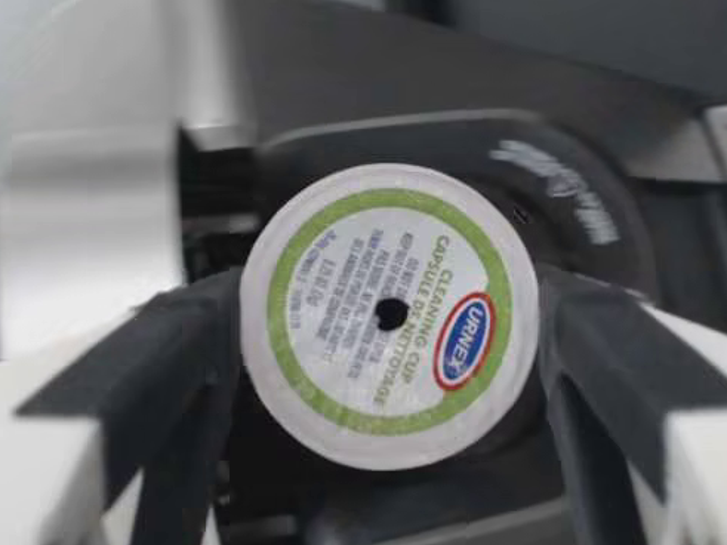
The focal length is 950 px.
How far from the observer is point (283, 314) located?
12.4cm

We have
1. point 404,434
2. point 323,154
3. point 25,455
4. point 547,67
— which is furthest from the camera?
point 547,67

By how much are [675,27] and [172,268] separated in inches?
13.65

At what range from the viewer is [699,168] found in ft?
1.291

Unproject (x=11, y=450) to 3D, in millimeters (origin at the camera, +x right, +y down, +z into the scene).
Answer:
(-24, 12, 67)

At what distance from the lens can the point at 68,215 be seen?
0.182 metres

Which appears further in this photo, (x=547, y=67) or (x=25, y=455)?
(x=547, y=67)

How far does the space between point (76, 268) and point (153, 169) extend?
0.026 metres

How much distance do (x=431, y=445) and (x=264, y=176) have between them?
0.118 meters

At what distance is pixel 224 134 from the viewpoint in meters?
0.263

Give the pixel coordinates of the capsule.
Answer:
(393, 313)

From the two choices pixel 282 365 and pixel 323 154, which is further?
pixel 323 154

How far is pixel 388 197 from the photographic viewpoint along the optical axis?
0.410 ft

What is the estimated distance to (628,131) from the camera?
1.215 ft

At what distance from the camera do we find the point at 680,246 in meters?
0.401

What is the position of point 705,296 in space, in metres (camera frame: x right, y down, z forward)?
(0.150, 0.011, 0.410)

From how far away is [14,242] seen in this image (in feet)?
0.586

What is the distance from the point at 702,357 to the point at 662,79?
1.327ft
